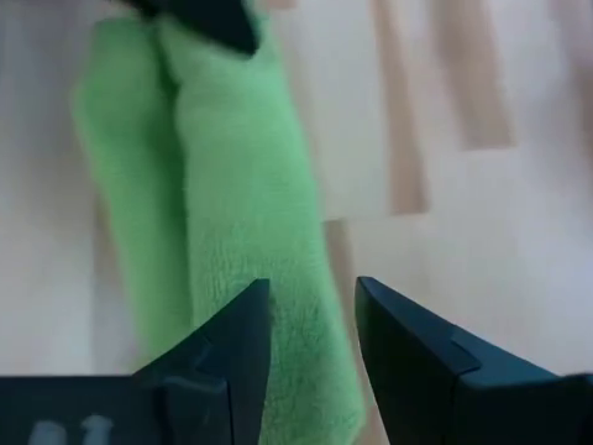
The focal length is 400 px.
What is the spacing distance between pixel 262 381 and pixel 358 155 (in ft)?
0.369

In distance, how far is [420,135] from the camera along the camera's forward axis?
0.178m

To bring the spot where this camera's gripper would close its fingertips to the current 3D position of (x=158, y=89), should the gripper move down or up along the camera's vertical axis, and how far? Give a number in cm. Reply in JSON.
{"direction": "up", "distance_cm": 6.8}

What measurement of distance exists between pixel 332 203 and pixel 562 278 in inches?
3.90

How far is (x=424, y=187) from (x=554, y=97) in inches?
3.11

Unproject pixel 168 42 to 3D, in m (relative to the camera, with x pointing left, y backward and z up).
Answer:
(0.045, -0.139, 0.063)

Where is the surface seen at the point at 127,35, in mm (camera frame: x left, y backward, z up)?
(61, -142, 68)

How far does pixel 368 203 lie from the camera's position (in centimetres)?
16.8

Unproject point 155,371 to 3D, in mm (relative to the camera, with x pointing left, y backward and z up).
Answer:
(21, -57, -22)

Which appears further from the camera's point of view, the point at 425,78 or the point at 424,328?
the point at 425,78

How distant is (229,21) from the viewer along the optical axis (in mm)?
136

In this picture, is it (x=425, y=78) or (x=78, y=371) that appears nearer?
(x=78, y=371)

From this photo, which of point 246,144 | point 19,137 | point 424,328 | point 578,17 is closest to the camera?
point 424,328

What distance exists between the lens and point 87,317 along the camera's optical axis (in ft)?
0.474

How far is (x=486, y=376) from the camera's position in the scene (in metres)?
0.058

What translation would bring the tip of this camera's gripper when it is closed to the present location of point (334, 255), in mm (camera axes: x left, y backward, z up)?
(-11, -51, 7)

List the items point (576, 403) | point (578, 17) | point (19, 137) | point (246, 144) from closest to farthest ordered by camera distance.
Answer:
1. point (576, 403)
2. point (246, 144)
3. point (19, 137)
4. point (578, 17)

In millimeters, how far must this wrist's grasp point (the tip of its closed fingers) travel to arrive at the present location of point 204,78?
80

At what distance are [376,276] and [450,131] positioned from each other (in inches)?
2.89

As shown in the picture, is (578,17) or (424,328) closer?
(424,328)

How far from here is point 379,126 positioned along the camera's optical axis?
0.579ft

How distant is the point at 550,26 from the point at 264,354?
0.209 m

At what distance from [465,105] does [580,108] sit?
54mm

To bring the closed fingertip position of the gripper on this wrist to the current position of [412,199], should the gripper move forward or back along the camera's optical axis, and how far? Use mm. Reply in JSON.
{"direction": "forward", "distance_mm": 60}

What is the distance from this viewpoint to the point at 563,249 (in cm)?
17.2

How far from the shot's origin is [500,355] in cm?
6.5

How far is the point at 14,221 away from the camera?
0.491ft
